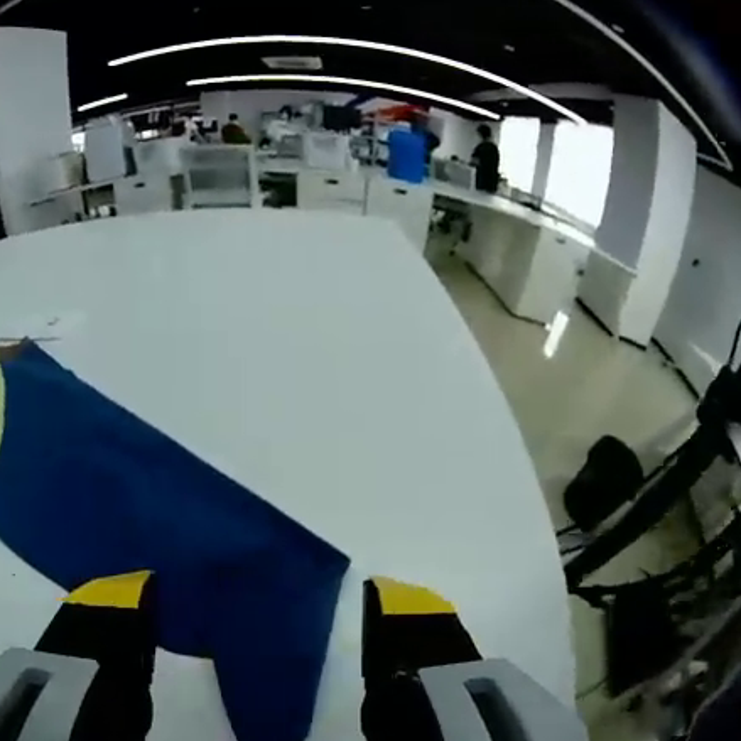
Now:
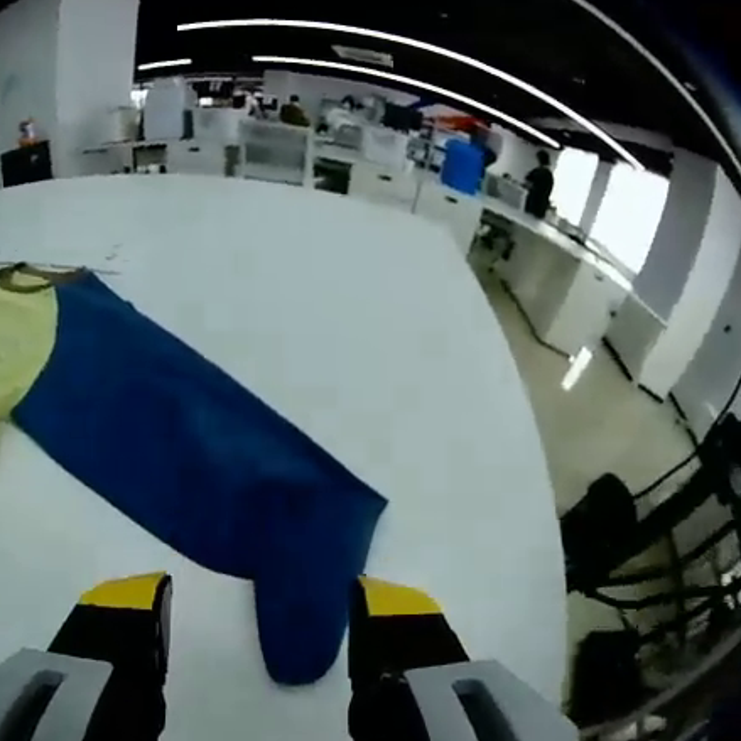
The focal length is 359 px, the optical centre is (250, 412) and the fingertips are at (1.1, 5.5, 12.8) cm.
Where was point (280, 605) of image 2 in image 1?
[247, 681]
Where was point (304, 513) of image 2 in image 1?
[259, 588]
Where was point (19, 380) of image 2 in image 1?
out of view
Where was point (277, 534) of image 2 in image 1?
[233, 611]
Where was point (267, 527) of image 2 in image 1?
[222, 605]
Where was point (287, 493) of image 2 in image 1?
[241, 567]
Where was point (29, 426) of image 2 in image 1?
out of view
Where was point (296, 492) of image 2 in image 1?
[249, 564]
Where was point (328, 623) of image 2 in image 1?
[298, 693]
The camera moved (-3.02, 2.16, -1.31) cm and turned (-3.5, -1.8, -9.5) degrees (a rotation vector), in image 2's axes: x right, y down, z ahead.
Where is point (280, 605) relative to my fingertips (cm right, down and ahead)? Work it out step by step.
In image 1: (247, 681)
Lens distortion: too large to triangulate
Depth by eye ≈ 14.6 cm
Right of the camera ≈ 1.4 cm
Down from the camera ≈ 8.7 cm
Offset = (right, down, depth) − fingertips = (1.4, 8.7, 14.6) − (1.1, 5.5, 12.8) = (0.3, 3.2, 1.8) cm
Between the fingers? no
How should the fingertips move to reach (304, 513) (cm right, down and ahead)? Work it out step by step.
In image 1: (259, 588)
Lens distortion: too large to triangulate
Depth by eye ≈ 17.4 cm
Right of the camera ≈ 2.7 cm
Down from the camera ≈ 5.1 cm
Offset = (right, down, depth) − fingertips = (2.7, 5.1, 17.4) − (1.1, 5.5, 12.8) = (1.6, -0.4, 4.6) cm
Between the fingers? no
